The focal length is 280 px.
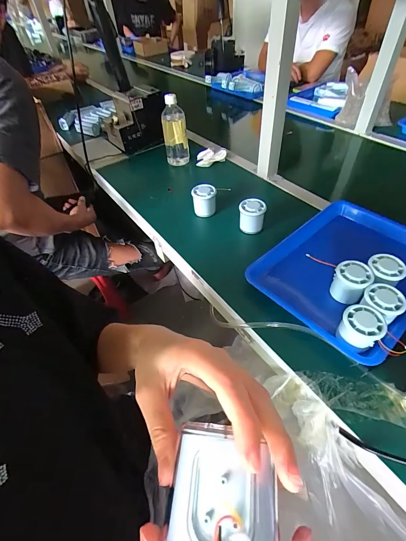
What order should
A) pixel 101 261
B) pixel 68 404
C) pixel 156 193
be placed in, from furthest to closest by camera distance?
pixel 101 261 → pixel 156 193 → pixel 68 404

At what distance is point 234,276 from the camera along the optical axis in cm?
56.7

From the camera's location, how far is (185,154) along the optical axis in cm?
87.4

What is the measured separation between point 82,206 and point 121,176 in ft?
0.518

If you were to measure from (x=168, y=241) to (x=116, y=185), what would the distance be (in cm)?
28.6

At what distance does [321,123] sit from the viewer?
1.016 metres

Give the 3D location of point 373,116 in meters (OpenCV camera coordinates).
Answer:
(0.574, -0.517, 0.939)

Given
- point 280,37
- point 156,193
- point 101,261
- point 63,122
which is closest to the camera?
point 280,37

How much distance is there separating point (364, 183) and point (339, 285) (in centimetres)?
83.1

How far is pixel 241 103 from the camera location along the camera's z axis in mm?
1313

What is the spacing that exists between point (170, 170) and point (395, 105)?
988 mm

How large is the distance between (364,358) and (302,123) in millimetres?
941

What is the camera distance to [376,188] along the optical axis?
108.2cm

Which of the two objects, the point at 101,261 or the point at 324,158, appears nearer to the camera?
the point at 101,261

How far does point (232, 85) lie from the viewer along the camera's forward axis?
1188 millimetres

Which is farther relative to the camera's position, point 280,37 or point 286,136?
point 286,136

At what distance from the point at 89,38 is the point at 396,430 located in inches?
109.37

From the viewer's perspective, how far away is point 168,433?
0.174 metres

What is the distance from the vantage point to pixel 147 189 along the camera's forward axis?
795mm

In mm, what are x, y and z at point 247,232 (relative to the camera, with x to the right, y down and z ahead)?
(102, -86, 632)

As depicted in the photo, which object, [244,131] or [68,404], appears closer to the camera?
[68,404]

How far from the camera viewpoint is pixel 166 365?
0.650 feet

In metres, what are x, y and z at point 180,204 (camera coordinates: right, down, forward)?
(-0.058, -0.170, 0.720)
